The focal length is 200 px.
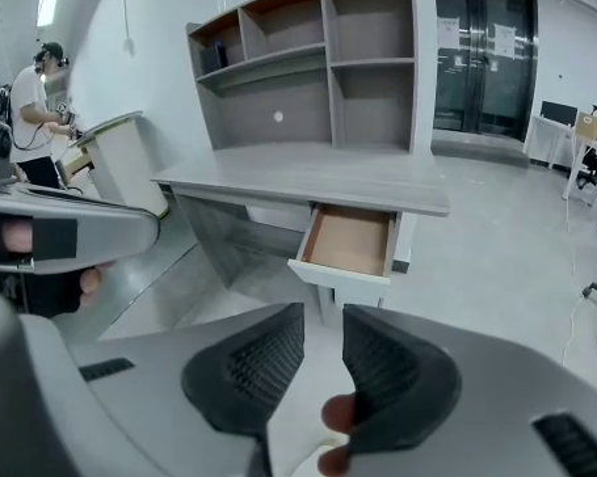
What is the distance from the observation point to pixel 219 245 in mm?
1017

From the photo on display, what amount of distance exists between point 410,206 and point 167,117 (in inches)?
60.44

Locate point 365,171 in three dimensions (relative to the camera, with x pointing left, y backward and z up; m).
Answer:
(-0.162, -0.445, 0.163)

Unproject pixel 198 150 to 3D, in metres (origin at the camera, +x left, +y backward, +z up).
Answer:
(0.641, -1.124, 0.537)

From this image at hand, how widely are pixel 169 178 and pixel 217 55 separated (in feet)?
1.753

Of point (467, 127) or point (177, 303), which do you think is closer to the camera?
point (177, 303)

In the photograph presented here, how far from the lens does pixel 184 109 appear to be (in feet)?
3.175

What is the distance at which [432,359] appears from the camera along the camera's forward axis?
0.183ft

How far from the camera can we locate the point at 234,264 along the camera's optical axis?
3.738 feet

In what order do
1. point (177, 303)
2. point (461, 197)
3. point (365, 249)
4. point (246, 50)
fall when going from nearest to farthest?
point (365, 249) → point (246, 50) → point (177, 303) → point (461, 197)

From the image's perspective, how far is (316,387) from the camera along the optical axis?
697 mm

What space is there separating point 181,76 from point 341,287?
4.314ft

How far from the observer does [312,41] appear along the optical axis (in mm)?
486

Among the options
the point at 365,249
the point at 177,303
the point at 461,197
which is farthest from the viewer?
the point at 461,197

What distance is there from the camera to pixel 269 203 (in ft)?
1.684

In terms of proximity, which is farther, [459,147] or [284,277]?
[459,147]

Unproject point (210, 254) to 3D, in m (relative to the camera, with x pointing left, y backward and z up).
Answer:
(0.437, -0.972, -0.087)

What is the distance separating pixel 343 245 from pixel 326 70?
2.001 ft

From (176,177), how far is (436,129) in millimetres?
3322

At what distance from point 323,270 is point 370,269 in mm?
117

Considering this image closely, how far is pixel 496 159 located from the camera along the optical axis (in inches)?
72.18

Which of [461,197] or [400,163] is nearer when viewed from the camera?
[400,163]

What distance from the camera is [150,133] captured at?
1295 millimetres
